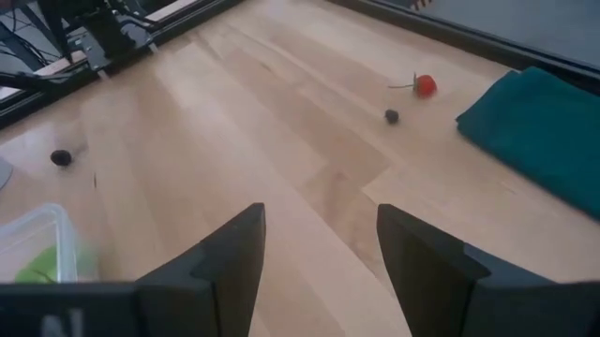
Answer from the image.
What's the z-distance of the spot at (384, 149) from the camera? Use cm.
32.3
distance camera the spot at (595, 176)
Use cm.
24.4
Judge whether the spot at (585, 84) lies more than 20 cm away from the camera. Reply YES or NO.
YES
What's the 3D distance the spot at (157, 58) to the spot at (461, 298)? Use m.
0.665
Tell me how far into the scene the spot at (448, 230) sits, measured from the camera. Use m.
0.253
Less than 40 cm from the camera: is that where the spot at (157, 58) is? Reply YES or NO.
NO
